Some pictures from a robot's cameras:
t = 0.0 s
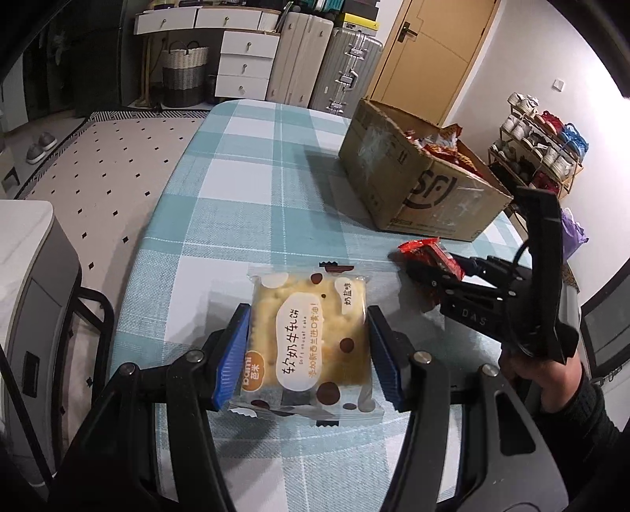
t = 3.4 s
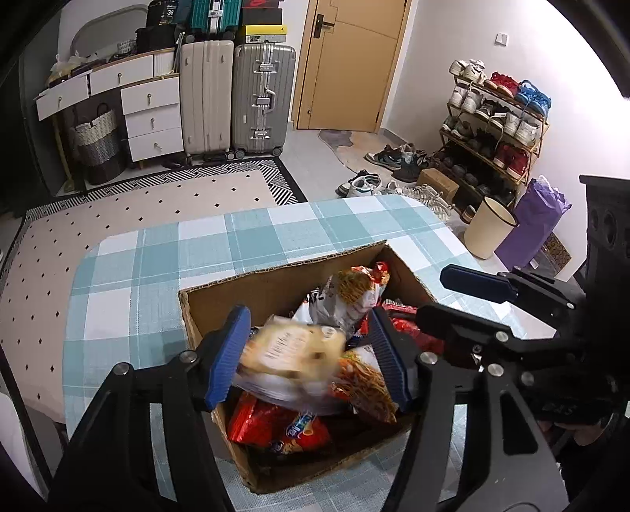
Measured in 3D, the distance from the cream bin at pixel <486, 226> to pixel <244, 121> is 169.9cm.
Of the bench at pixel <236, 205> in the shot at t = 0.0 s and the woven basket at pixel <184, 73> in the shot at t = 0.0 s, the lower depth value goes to the bench.
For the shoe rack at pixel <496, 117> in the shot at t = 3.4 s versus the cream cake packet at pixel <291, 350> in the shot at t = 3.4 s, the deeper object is the shoe rack.
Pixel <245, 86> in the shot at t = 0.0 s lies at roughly 148.1cm from the camera.
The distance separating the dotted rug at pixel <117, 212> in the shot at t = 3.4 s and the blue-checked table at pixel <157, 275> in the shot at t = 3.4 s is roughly 126.2cm.
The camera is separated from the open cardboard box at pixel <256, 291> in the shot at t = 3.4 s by 21.7cm.
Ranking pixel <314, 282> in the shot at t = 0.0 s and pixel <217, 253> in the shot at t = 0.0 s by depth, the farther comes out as pixel <217, 253> in the shot at t = 0.0 s.
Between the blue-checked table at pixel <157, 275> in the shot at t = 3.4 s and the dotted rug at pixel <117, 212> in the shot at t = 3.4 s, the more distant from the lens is the dotted rug.
